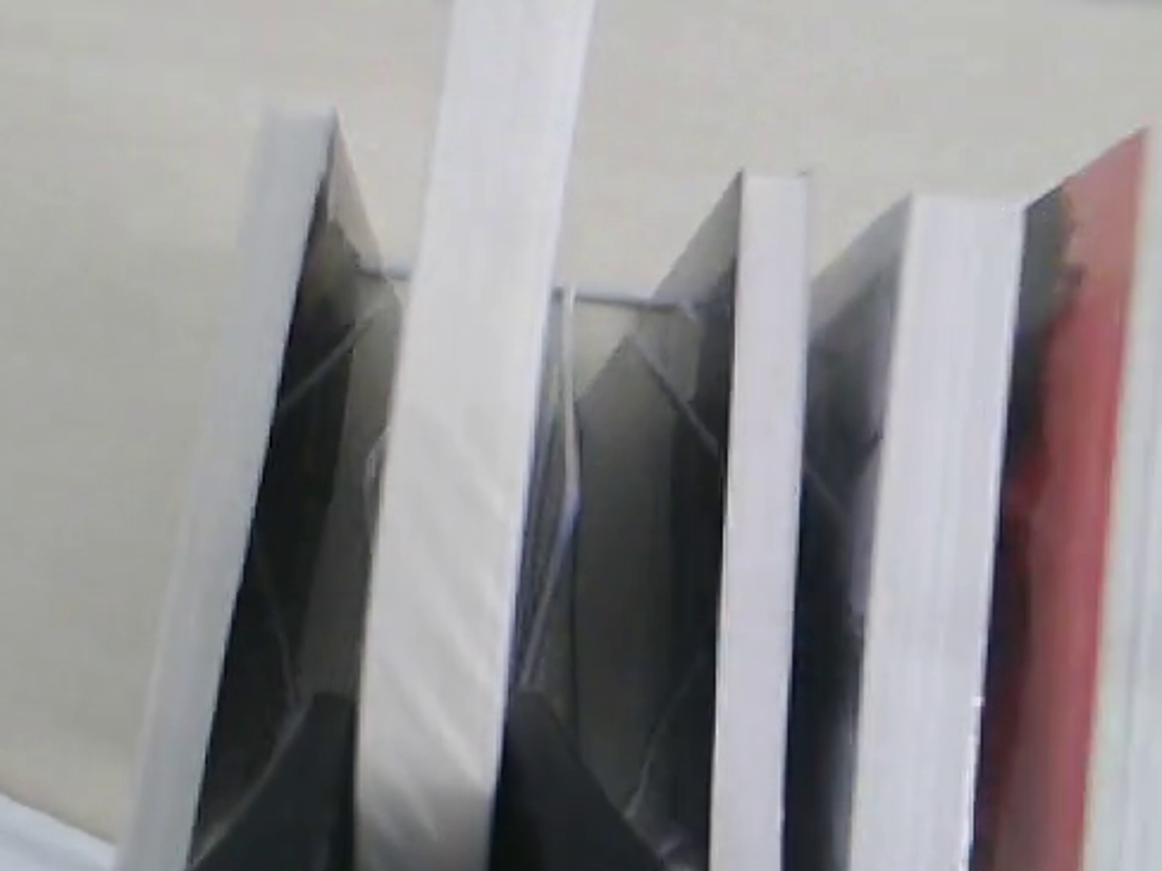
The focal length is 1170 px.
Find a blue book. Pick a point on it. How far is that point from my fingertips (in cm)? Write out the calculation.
Where the fingertips would meet: at (422, 777), depth ≈ 12.0 cm
Blue book: at (466, 373), depth ≈ 9.7 cm
Forward = object depth - fingertip depth = 9.7 - 12.0 = -2.3 cm
Right of the fingertips ≈ 0.4 cm
Down from the fingertips ≈ -3.9 cm
Straight-line distance = sqrt(forward^2 + right^2 + down^2) = sqrt((-2.3)^2 + 0.4^2 + (-3.9)^2) = 4.5 cm
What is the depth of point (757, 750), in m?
0.177
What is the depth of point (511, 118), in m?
0.100
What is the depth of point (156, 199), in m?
0.425
